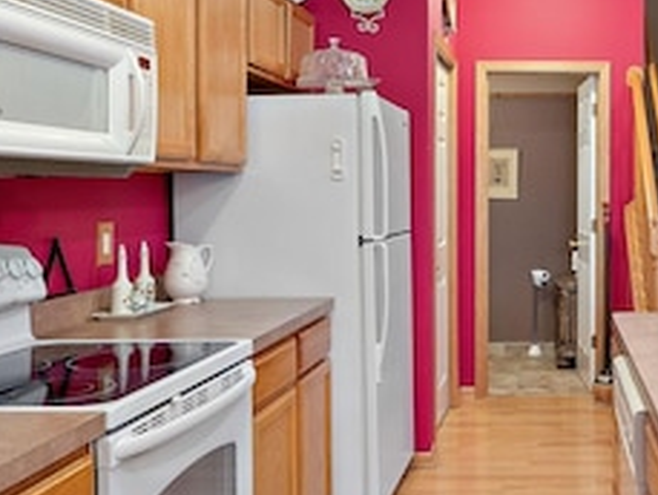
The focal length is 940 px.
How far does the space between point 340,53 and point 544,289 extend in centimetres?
364

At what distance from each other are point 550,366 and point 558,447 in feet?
6.89

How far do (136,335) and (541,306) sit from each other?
4.80 metres

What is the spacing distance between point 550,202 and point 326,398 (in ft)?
13.5

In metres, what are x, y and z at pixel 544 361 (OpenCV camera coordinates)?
(1.57, 0.83, 6.68)

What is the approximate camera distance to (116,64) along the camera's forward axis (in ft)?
7.97

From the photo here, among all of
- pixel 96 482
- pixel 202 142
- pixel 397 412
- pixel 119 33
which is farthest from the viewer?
pixel 397 412

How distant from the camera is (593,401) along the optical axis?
5.30m

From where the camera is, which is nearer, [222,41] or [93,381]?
[93,381]

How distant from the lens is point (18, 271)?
2523 mm

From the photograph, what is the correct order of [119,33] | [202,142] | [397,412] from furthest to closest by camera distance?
[397,412]
[202,142]
[119,33]

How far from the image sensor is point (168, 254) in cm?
356

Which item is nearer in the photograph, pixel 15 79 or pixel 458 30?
pixel 15 79

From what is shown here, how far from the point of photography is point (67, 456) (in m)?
1.69

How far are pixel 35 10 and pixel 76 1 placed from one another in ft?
0.60

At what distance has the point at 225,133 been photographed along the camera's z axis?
326 cm

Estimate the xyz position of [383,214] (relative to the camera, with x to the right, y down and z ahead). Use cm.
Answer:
(22, -13, 364)

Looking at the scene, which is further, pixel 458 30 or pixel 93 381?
pixel 458 30

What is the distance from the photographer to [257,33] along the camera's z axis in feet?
11.9

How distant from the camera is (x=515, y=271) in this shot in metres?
7.13

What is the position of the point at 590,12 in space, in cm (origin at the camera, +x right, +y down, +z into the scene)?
(155, -139, 535)

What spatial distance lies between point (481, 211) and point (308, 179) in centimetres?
210

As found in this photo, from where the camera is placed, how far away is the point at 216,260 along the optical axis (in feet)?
11.8
